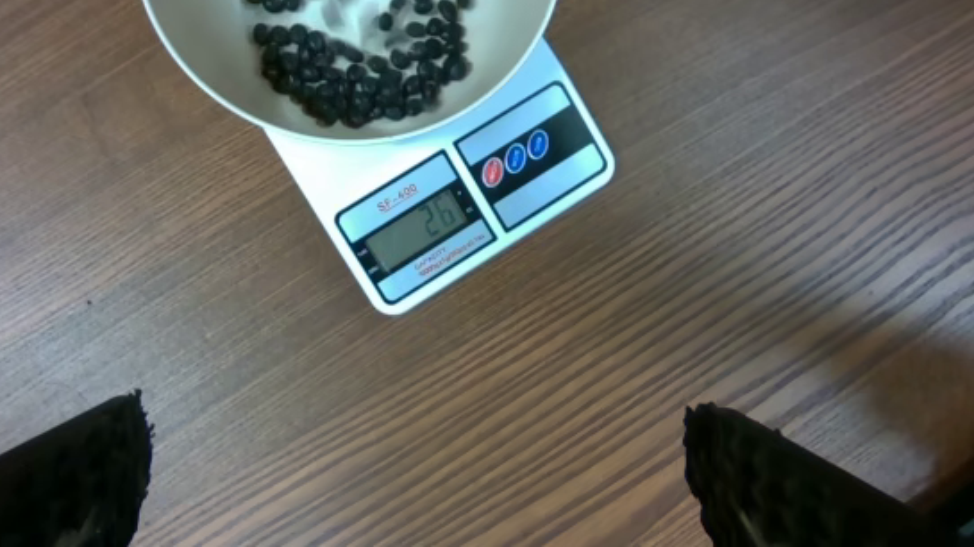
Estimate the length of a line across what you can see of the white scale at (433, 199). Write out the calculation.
Physical span ≈ 15.2 cm
Edge pixels: (325, 229), (569, 81)
Apparent span = √((569 − 325)² + (229 − 81)²) = 285 px
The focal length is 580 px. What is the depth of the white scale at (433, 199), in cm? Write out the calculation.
Distance = focal length × physical span / apparent span = 580 × 15.2 / 285 = 30.9 cm
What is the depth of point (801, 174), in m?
0.341
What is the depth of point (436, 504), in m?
0.314
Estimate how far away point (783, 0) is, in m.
0.348
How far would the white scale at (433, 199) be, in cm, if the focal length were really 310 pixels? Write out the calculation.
Distance = focal length × physical span / apparent span = 310 × 15.2 / 285 = 16.5 cm
